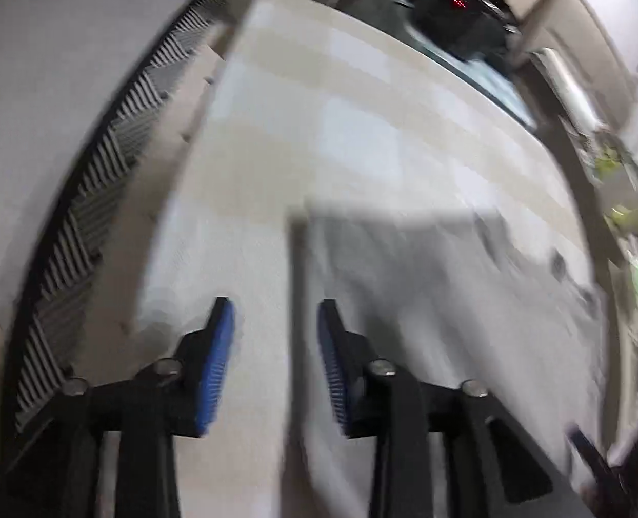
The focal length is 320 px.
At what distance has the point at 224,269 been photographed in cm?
19.0

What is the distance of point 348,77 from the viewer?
341 millimetres

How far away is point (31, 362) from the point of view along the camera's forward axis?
38.2 cm

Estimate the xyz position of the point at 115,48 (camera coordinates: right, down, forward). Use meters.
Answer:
(-0.678, -0.716, 0.735)

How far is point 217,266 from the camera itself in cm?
18.8

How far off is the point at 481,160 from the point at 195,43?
1.01m

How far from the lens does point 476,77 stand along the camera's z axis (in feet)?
2.89

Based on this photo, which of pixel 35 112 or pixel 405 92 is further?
pixel 35 112

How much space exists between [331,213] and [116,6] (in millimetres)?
1431

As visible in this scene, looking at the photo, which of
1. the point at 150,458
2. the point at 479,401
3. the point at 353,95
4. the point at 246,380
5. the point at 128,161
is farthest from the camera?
the point at 128,161

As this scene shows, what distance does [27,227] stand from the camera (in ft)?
1.53

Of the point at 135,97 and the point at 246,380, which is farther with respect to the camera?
the point at 135,97

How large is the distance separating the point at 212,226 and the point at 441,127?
1.170ft

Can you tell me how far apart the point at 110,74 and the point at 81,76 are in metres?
0.10

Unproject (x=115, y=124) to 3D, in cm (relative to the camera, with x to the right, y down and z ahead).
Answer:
(-51.4, -33.8, 63.0)

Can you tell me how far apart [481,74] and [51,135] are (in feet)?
4.74

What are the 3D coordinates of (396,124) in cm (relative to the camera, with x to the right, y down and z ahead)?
(9.5, -15.5, 34.2)

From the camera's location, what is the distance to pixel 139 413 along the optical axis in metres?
0.06

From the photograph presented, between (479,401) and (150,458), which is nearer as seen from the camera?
(150,458)

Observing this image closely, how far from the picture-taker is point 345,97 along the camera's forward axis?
0.32 meters

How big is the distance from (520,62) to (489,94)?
5.821 feet

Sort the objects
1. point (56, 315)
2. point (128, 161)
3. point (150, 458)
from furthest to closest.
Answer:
point (128, 161)
point (56, 315)
point (150, 458)

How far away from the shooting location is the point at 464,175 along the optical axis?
0.37 m
